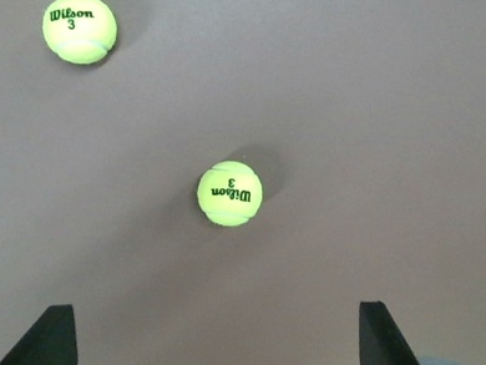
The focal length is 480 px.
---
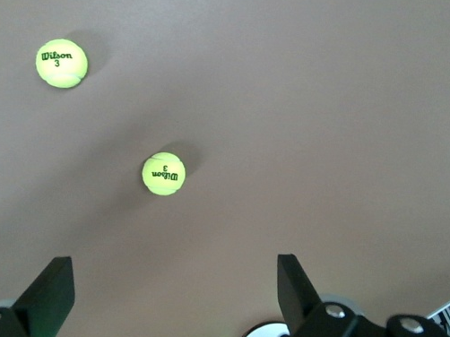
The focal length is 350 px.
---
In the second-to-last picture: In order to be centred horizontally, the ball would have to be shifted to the right.
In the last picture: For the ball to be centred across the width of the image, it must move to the right.
